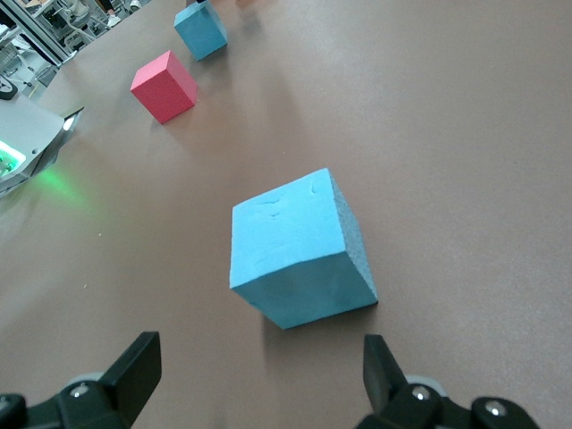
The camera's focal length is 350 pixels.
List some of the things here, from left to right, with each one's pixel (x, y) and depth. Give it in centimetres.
pink foam cube: [164, 86], 44.8 cm
blue foam cube: [199, 26], 53.9 cm
blue foam cube: [298, 257], 16.6 cm

